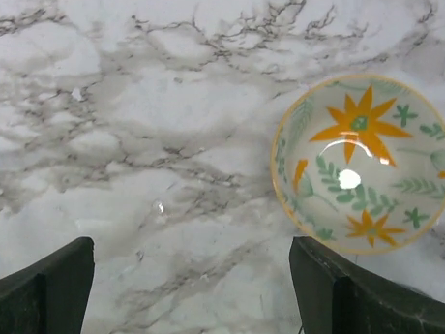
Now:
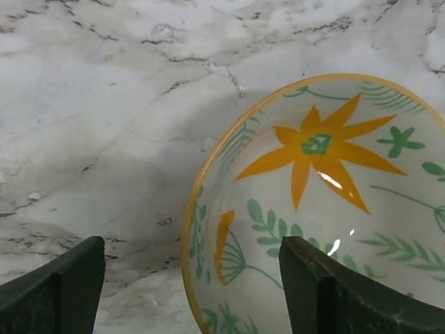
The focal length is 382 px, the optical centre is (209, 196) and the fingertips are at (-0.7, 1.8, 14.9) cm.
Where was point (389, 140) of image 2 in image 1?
[398, 115]
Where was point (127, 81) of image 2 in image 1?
[252, 93]
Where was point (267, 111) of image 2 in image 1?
[317, 95]
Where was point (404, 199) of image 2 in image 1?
[415, 154]
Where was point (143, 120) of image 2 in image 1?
[260, 112]
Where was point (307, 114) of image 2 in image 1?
[344, 100]
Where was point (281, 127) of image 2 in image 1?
[331, 108]
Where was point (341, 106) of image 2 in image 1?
[364, 95]
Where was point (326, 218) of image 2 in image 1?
[368, 170]
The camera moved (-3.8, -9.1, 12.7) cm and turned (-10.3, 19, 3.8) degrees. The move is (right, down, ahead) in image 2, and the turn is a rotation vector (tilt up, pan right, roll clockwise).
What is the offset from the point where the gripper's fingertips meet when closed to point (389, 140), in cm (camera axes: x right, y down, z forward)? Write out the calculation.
Match in image 1: (398, 115)
Lens distortion: small
Corrected for the turn = (398, 115) rotated by (10.3, -19, -3.8) degrees = (256, 43)
Disparity in x = 256 − 389 = -133 px
Pixels from centre = 256 − 209 = 47 px
Depth = (focal length × move right − pixels from centre × move ahead) / disparity = (382 × (-3.8) − 47 × 12.7) / (-133) = (-1451.6 − 596.9) / (-133) = -2048.5 / (-133) = 15.4 cm
Right of the camera = (x − centre x) × depth / focal length = (389 − 209) × 15.4 / 382 = 7.3 cm
Down from the camera = (y − centre y) × depth / focal length = (140 − 196) × 15.4 / 382 = -2.3 cm
From the fingertips = (right, down, depth) − fingertips = (7.3, -2.3, 15.4) − (-0.7, 1.8, 14.9) = (8.0, -4.1, 0.5) cm
Between the fingers? no
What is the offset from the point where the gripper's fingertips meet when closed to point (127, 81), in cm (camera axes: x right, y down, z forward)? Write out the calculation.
Match in image 1: (252, 93)
Lens distortion: small
Corrected for the turn = (252, 93) rotated by (10.3, -19, -3.8) degrees = (112, 12)
Disparity in y = 12 − 81 = -69 px
Pixels from centre = 12 − 196 = -184 px
Depth = (focal length × move down − pixels from centre × move ahead) / disparity = (382 × (-9.1) − (-184) × 12.7) / (-69) = (-3476.2 − (-2336.8)) / (-69) = -1139.4 / (-69) = 16.5 cm
Right of the camera = (x − centre x) × depth / focal length = (127 − 209) × 16.5 / 382 = -3.5 cm
Down from the camera = (y − centre y) × depth / focal length = (81 − 196) × 16.5 / 382 = -5.0 cm
From the fingertips = (right, down, depth) − fingertips = (-3.5, -5.0, 16.5) − (-0.7, 1.8, 14.9) = (-2.8, -6.8, 1.6) cm
Between the fingers? no
